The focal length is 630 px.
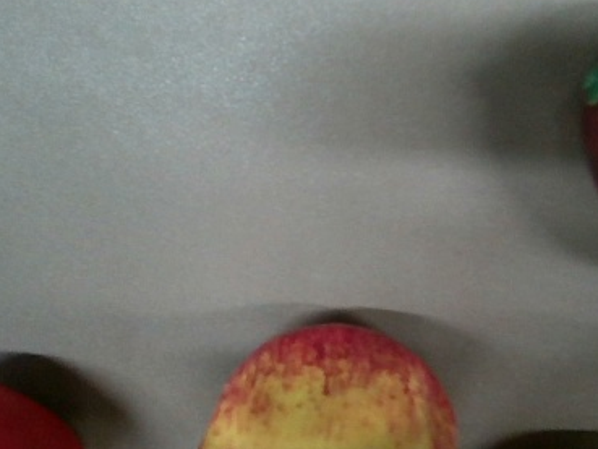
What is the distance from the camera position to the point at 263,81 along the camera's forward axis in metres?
0.173

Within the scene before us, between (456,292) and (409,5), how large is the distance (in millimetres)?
78

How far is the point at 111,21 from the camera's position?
17.7 cm

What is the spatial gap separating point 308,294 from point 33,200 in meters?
0.086

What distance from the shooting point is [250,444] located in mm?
134

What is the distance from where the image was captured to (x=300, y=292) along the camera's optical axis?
18.6 cm

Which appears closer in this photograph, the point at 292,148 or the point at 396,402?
the point at 396,402

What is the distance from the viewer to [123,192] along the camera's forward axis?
188 mm

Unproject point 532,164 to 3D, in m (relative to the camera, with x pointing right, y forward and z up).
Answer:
(0.062, 0.164, 0.016)

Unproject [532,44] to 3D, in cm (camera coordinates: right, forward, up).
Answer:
(5.9, 15.7, 4.6)

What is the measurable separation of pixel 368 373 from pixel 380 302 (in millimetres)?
38

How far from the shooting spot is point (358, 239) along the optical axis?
178 millimetres

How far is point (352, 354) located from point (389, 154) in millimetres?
55

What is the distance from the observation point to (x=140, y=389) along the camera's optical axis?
20.4 cm

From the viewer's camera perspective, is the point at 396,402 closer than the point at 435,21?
Yes

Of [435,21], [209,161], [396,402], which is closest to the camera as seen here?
[396,402]

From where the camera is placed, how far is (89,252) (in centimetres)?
19.5

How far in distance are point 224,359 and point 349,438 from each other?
0.073m

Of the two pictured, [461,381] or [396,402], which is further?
[461,381]

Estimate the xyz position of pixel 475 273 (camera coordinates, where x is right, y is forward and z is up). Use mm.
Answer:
(50, 174, -14)

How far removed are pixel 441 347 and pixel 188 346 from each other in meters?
0.078

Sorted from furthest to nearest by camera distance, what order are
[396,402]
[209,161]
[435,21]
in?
[209,161] → [435,21] → [396,402]

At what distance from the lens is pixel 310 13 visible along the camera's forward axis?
0.546 feet
